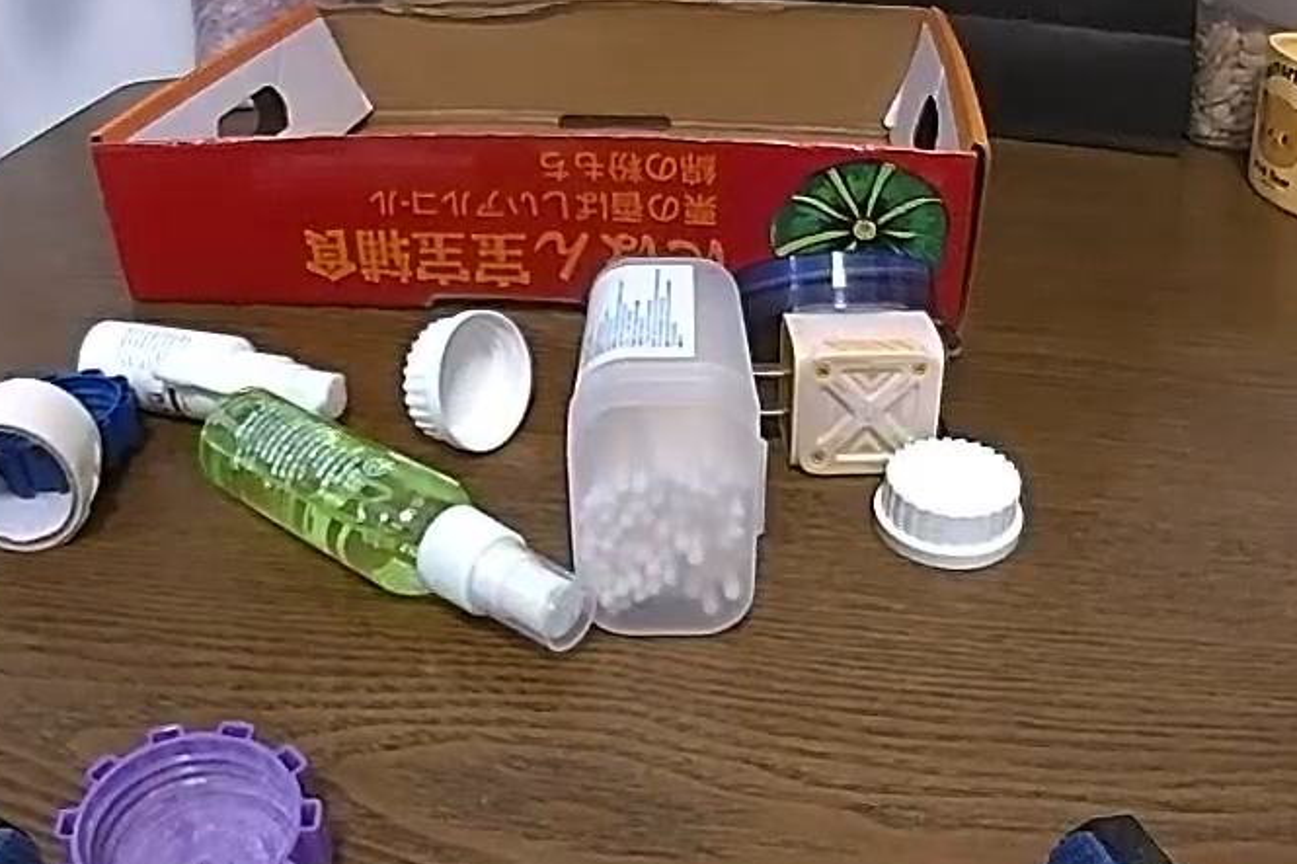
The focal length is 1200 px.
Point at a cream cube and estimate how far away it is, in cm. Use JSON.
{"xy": [864, 387], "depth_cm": 31.8}
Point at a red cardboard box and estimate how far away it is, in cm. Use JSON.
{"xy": [490, 231], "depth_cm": 40.9}
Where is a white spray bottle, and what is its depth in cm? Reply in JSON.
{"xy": [197, 367], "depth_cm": 36.2}
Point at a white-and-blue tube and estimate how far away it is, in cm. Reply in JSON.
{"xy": [32, 465], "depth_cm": 32.9}
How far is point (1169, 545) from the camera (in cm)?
29.7
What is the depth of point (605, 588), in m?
0.276
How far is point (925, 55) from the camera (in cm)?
50.7
